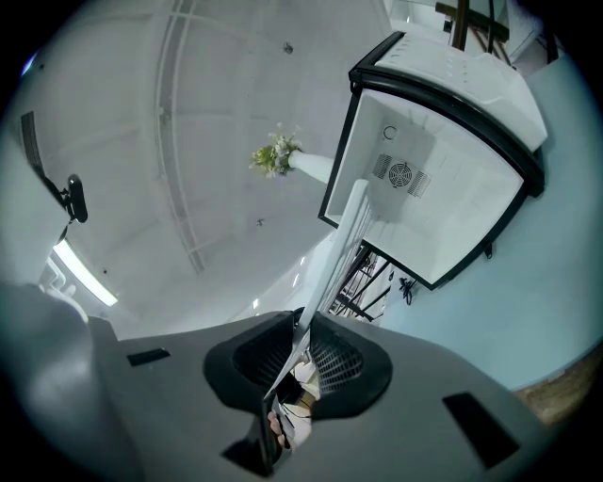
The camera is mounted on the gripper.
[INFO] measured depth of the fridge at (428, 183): 0.4 meters
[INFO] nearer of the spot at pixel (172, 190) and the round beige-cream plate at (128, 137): not in this picture
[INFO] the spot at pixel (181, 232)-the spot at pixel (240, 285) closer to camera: the spot at pixel (181, 232)
